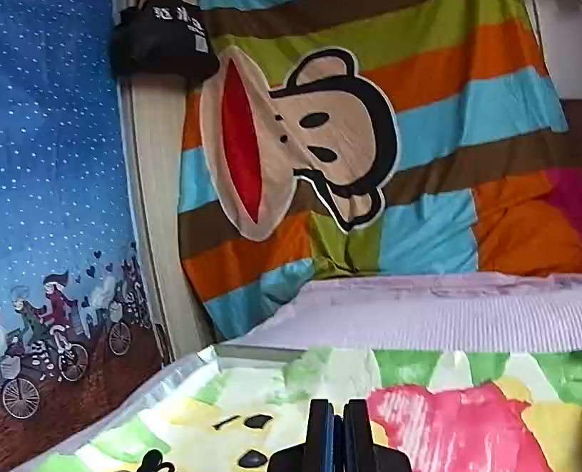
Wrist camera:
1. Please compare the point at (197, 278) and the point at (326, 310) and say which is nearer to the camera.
The point at (326, 310)
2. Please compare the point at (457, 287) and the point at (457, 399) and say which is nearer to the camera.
The point at (457, 399)
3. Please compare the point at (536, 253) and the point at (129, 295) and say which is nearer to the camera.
The point at (536, 253)
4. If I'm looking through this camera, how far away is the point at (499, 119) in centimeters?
123 centimetres
